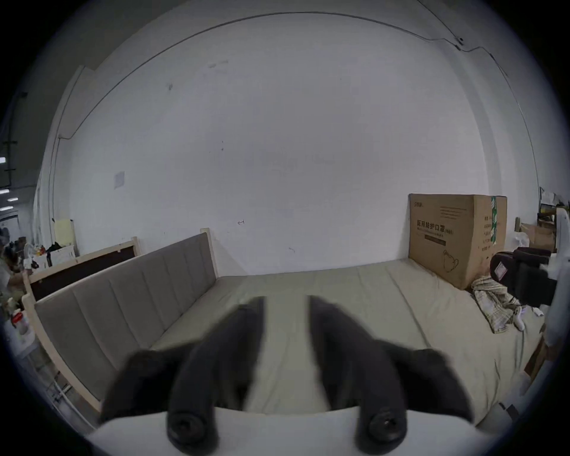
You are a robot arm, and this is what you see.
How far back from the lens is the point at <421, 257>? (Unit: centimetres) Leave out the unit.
93.5
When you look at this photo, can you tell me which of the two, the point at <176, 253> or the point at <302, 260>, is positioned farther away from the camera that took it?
point at <302, 260>
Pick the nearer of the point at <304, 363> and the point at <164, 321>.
point at <304, 363>
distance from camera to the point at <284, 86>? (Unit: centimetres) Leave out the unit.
95.9
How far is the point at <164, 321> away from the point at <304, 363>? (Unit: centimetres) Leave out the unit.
63.0
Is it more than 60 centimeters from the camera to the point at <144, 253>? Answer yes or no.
yes
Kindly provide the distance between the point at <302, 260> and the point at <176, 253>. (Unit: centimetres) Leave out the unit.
80.5
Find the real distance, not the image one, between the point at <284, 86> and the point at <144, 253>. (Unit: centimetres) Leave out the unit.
189.1
